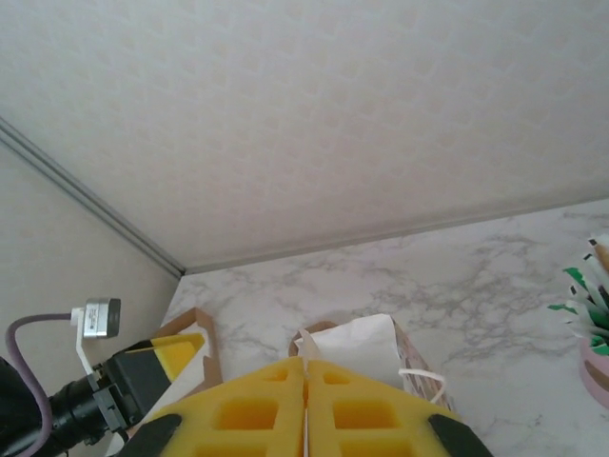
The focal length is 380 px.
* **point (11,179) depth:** 0.788 m.
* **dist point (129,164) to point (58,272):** 0.305 m.
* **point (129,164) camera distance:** 0.794 m.
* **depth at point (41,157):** 0.821 m.
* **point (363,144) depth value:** 0.641 m.
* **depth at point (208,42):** 0.540 m.
